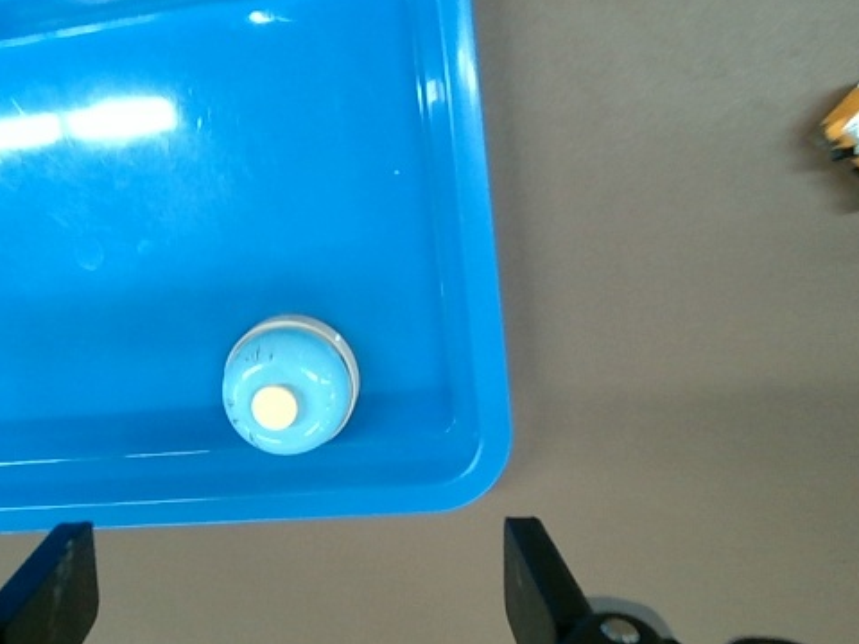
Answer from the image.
Question: Tell me how wide the bell is. No need to be exact.
Answer: Approx. 6 cm

